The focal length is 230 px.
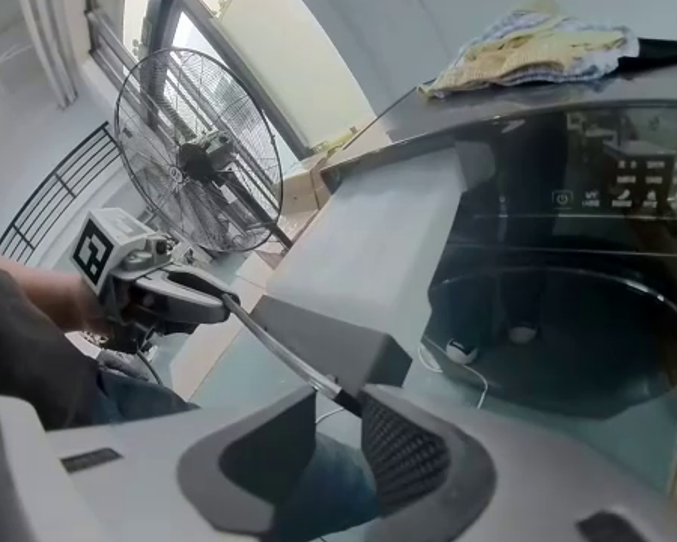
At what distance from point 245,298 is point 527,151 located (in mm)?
2375

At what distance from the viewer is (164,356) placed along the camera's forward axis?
256.2cm

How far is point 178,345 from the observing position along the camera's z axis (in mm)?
2498

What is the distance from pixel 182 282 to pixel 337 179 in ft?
0.817

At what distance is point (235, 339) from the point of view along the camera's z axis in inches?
72.09

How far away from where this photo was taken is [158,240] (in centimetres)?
23.6

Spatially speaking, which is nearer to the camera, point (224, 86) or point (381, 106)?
point (381, 106)

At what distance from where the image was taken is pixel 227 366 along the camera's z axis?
163.1 cm

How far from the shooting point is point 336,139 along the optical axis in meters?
1.525

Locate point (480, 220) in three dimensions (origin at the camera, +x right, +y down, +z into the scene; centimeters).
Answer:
(14.7, -5.3, 20.9)

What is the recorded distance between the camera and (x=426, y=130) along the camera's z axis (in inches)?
7.62

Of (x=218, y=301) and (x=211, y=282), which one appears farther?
(x=211, y=282)

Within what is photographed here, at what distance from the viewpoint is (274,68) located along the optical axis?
123.6 centimetres

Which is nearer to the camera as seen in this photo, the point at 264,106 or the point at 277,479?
the point at 277,479

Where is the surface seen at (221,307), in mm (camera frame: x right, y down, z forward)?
(-123, 38, 221)

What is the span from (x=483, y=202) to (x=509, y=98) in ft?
0.343

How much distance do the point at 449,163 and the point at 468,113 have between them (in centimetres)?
5.2
